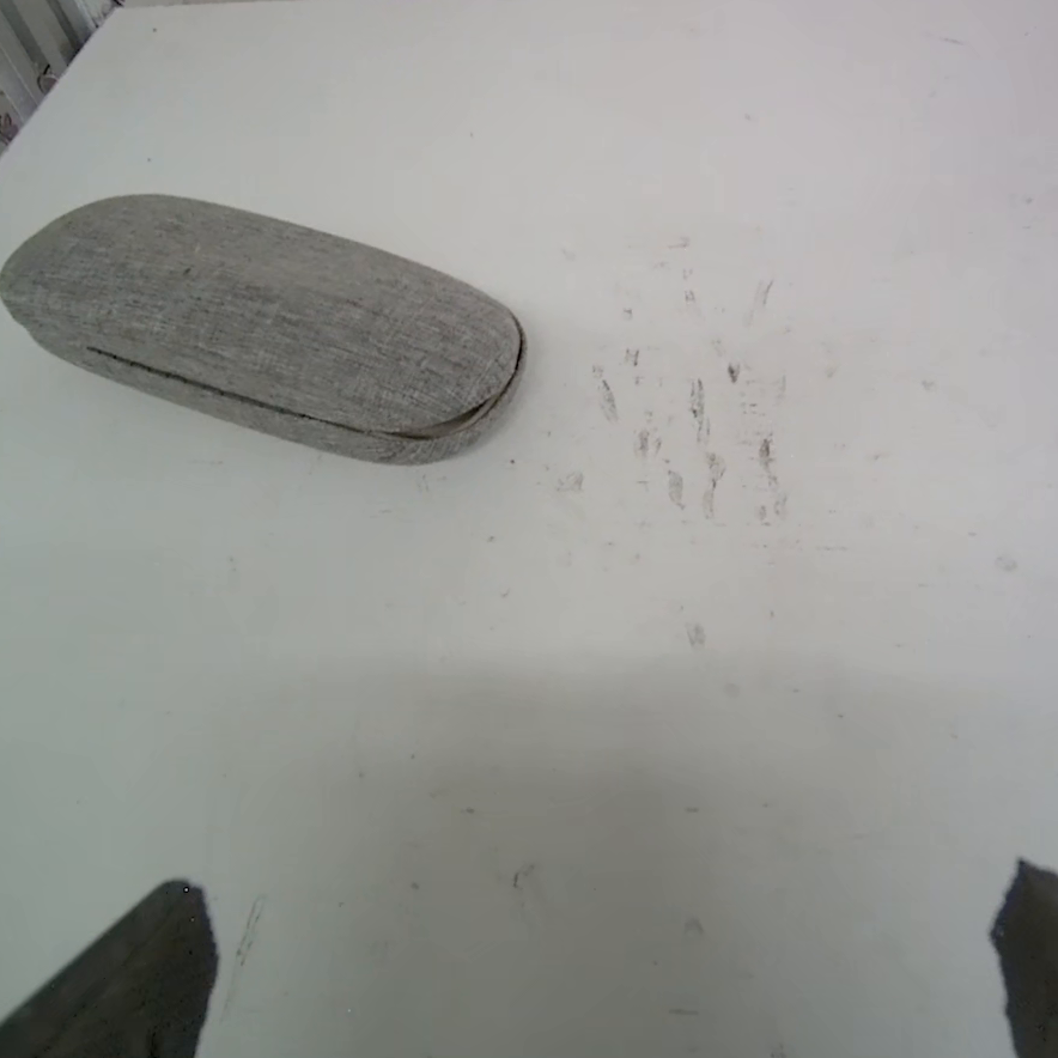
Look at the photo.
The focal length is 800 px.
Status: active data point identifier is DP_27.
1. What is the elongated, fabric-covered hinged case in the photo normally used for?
A case of this kind is normally used for storing and protecting eyeglasses.
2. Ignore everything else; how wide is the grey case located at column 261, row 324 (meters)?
About 0.064 metres
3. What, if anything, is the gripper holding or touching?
The gripper does not appear to be holding or touching anything.
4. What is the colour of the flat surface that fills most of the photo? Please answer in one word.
White
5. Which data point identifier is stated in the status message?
DP_27
